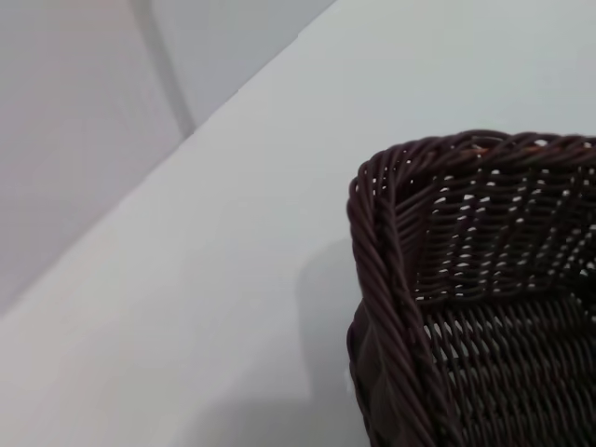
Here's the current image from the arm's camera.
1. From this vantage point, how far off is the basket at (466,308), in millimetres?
Approximately 354 mm.
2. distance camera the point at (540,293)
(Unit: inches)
Approximately 14.0 in.
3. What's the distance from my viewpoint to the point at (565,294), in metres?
It's roughly 0.354 m from the lens.
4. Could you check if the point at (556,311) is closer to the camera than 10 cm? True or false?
False
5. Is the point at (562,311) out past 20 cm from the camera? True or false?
True
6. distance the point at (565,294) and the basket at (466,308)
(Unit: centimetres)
6.2 cm or so.
